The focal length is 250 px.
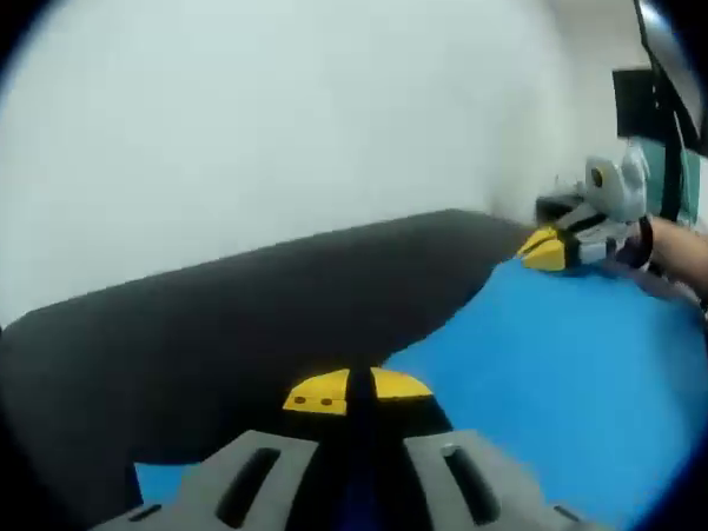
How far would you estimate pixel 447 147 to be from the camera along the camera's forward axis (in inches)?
19.93

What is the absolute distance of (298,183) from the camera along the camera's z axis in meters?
0.37

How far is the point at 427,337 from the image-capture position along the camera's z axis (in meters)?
0.15

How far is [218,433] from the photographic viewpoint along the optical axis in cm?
9.3

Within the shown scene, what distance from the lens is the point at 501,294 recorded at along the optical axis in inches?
6.95

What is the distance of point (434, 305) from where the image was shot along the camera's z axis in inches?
7.76

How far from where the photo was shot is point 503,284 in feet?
0.61

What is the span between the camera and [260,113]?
11.58 inches

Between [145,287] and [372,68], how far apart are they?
1.661ft

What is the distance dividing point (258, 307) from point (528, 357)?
211 millimetres

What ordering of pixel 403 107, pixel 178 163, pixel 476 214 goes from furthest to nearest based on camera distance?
pixel 476 214, pixel 403 107, pixel 178 163

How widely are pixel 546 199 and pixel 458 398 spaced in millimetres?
1256

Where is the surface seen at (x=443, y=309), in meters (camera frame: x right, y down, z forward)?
(0.072, 0.036, 0.191)

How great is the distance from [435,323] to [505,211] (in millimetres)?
797

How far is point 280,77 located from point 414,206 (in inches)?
14.44

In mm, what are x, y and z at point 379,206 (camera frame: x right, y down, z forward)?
(49, -112, 466)

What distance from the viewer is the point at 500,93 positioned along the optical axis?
1.785ft

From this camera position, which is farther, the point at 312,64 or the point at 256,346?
the point at 312,64

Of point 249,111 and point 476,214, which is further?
point 476,214

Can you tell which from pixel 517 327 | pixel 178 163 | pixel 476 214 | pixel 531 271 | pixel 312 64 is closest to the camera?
pixel 517 327

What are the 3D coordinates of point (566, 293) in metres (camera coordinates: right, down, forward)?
(0.185, 0.026, 0.158)

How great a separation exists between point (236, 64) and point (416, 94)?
0.35 metres

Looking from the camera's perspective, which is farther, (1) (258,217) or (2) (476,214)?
(2) (476,214)
